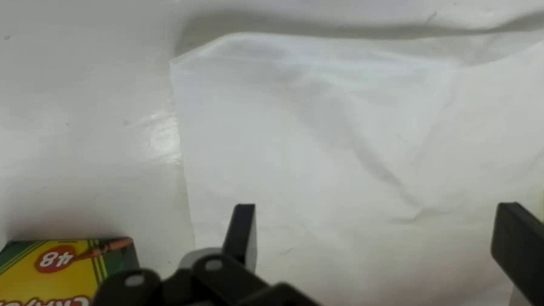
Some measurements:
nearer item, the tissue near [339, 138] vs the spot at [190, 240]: the tissue near [339, 138]
